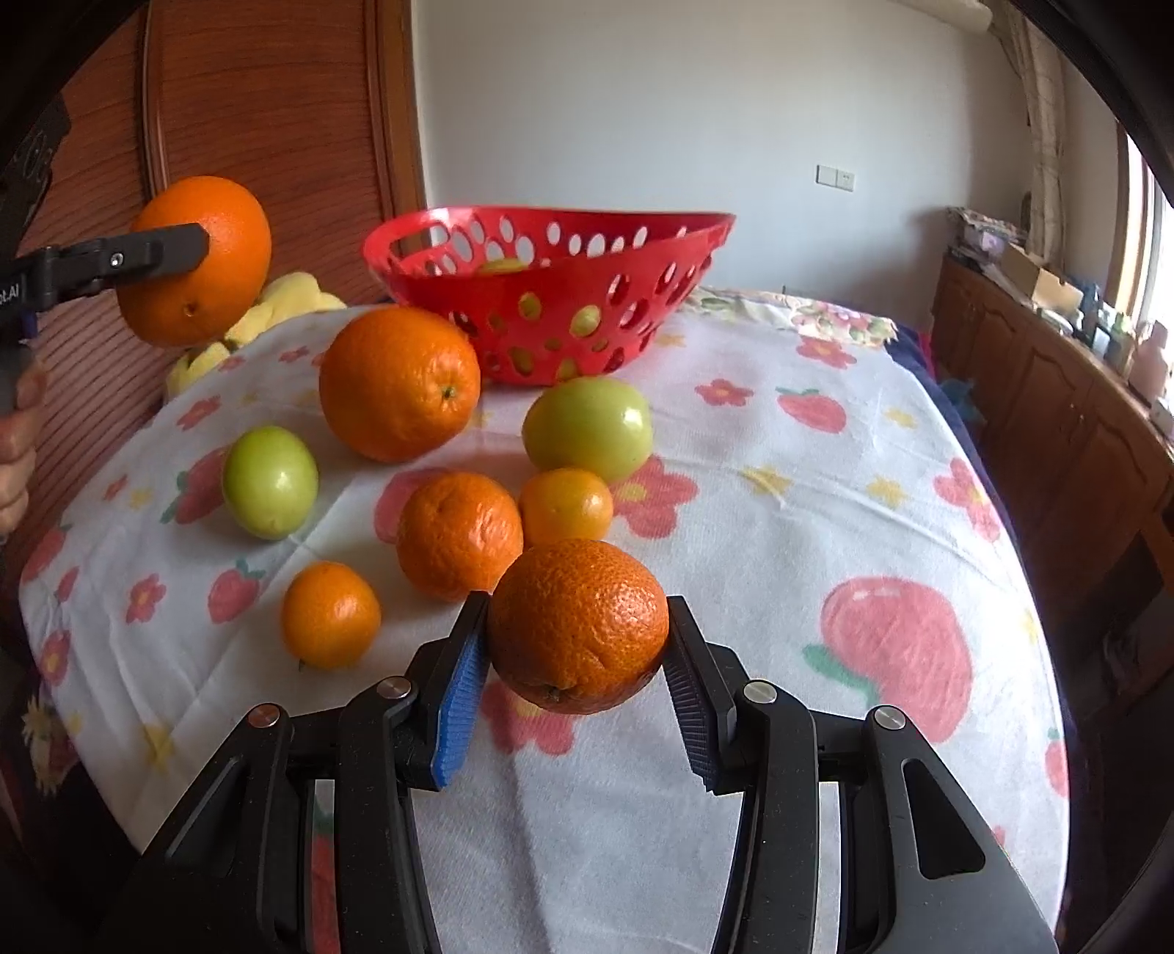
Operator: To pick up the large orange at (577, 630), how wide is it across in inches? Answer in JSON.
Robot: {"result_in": 1.6}
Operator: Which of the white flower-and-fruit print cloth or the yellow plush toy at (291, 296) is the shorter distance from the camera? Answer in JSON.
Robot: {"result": "white flower-and-fruit print cloth"}
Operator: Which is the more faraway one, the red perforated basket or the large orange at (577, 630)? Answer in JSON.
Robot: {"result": "red perforated basket"}
